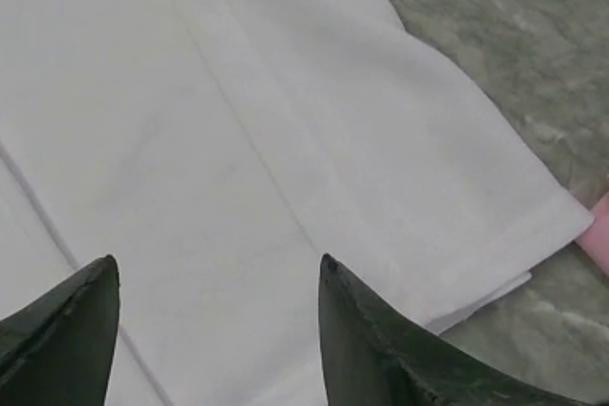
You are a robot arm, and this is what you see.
Which way, and how far, should the hand shift sideways to be centered on the white cloth at <41, 39>? [cm] A rough figure will do. 9 to the left
Along the direction of approach, how far does the white cloth at <41, 39> lie ahead of the tips? [cm] A rough figure will do. Just the number. 16
